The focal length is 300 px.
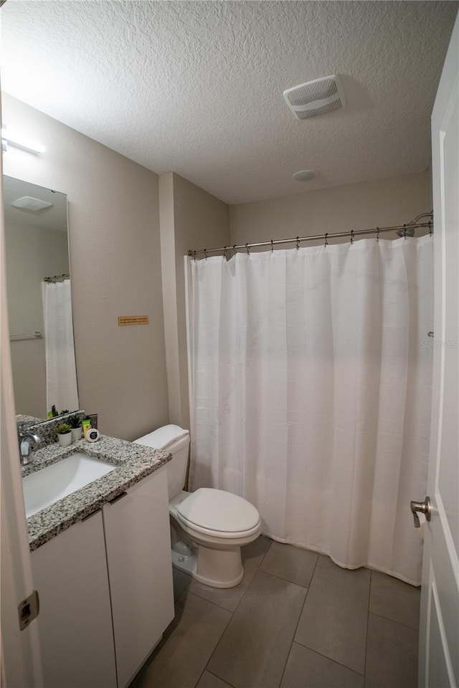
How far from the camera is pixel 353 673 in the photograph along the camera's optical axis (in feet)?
4.10

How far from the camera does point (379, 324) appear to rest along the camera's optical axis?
1634 mm

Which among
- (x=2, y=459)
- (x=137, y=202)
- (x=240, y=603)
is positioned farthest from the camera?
(x=137, y=202)

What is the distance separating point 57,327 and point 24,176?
685 mm

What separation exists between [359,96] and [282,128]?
37 cm

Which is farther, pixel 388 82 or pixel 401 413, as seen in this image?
pixel 401 413

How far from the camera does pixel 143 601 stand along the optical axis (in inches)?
48.0

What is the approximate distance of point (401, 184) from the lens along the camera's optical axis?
2.11 metres

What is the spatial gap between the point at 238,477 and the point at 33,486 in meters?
1.31

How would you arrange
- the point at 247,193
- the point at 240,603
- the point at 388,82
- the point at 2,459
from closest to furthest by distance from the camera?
the point at 2,459
the point at 388,82
the point at 240,603
the point at 247,193

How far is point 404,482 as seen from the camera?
1658 mm

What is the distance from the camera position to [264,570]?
177cm

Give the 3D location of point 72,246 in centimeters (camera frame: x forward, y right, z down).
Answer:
(153, -81, -50)

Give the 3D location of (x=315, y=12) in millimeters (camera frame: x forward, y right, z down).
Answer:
(952, 274, -1061)

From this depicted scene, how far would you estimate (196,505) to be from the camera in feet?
5.58

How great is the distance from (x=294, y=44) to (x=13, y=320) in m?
1.53

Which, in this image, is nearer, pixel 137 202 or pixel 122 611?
pixel 122 611

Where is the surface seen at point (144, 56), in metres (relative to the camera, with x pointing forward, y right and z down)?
(1.10, -0.31, -1.06)

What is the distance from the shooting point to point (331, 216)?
7.67 feet

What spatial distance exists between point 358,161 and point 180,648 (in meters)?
2.82

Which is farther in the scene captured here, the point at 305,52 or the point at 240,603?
the point at 240,603

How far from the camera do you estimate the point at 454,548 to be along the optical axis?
25.1 inches

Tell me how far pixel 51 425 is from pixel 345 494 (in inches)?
64.7
